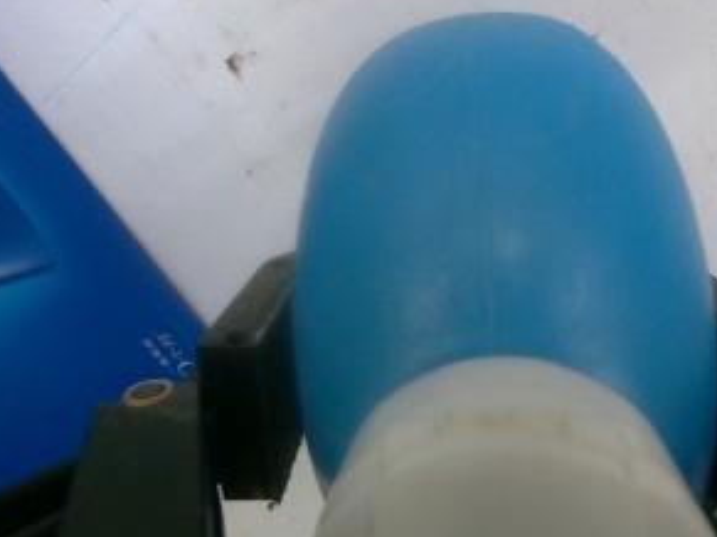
Taking depth into account, what's the distance between pixel [230, 254] and pixel [437, 296]? In mm, please. Tell me briefly.
Approximately 189 millimetres.
Between pixel [282, 97] and pixel [65, 163], how far is it? In mm, please. Tell me briefly.
97 millimetres
If you measured from the camera, how much farther would pixel [314, 117] be than pixel [13, 328]? In mm, please. Tell me briefly.
Something like 38 millimetres.
Is pixel [65, 163] out past 480 millimetres from the camera?
No.
How much distance separates the camera from pixel [437, 296]? In mm, please. Tell me briefly.
It's 67 millimetres away.
Camera distance of pixel [282, 97]? In mm, please. Tell me briefly.
Roughly 220 millimetres from the viewpoint.
How much more depth does pixel [230, 254] have than pixel [43, 368]? In mm, please. Tell me briefly.
Depth difference is 63 millimetres.
